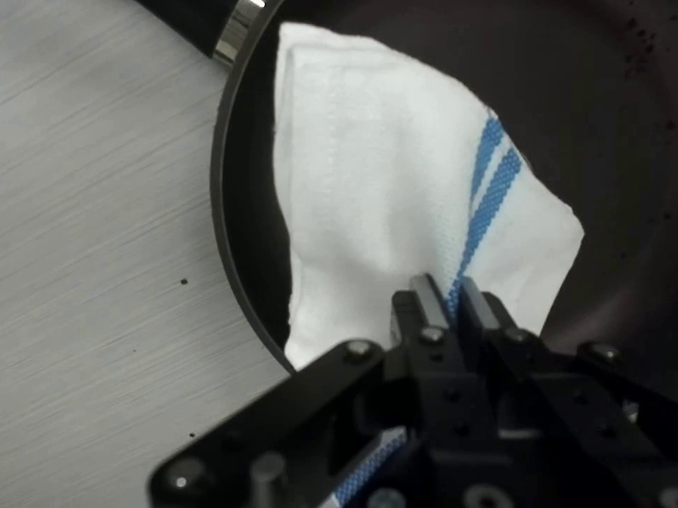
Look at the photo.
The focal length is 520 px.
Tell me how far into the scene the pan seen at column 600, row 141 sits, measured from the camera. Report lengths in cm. Roughly 30.1 cm
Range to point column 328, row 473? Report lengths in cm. Roughly 11.1 cm
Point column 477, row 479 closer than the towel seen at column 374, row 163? Yep
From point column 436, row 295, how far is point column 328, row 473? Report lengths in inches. Roughly 2.5 in
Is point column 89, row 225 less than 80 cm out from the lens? Yep
